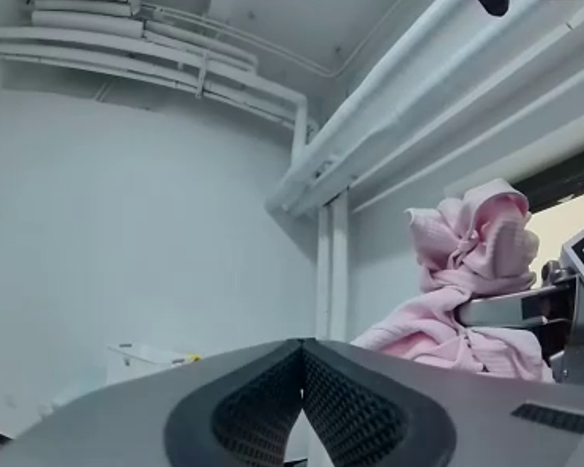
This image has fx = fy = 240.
* **nearest to cam (the spot at <95, 147>|the spot at <343, 67>):** The spot at <95, 147>.
* **3D dist the spot at <264, 332> to the spot at <343, 67>:** 6.9 feet.
* **the spot at <280, 257> distance to camera:** 5.7 feet.
